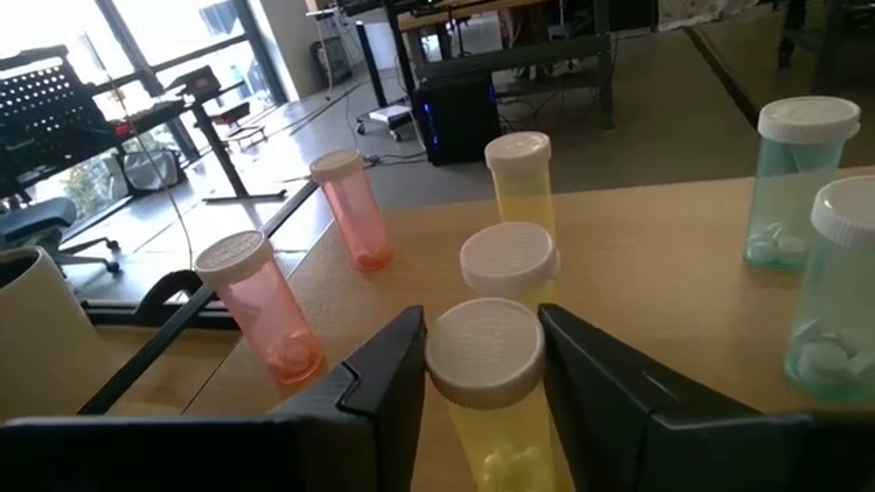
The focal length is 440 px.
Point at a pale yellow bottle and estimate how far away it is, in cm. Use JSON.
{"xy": [484, 346], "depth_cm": 9.6}
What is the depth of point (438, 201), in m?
2.456
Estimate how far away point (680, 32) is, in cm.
420.7
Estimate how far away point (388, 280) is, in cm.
23.5
